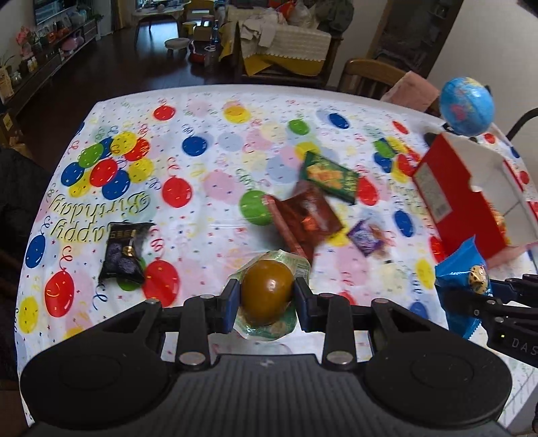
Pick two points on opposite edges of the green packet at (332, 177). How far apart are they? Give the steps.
Actual size ≈ 8.3 cm
Edges: (303, 163), (357, 189)
Size in the image = sqrt((357 - 303)^2 + (189 - 163)^2) = 60 px
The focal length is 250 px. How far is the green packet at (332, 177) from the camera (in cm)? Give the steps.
Depth = focal length * actual size / size in the image = 250 * 8.3 / 60 = 34.6 cm
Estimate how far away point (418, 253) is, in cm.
30.7
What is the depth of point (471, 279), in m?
0.145
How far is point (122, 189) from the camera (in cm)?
28.6
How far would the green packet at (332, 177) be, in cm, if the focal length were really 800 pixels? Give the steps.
Depth = focal length * actual size / size in the image = 800 * 8.3 / 60 = 110.7 cm
